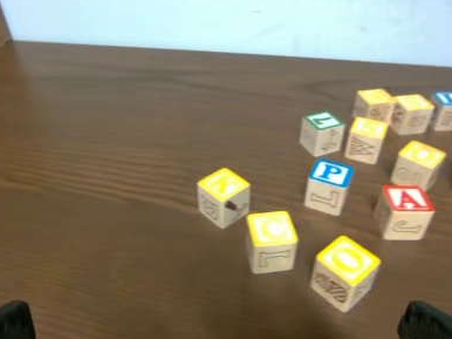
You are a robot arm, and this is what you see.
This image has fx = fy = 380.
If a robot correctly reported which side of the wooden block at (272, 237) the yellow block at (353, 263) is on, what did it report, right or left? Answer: right
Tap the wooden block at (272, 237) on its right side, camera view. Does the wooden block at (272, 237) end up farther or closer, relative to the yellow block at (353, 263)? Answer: farther
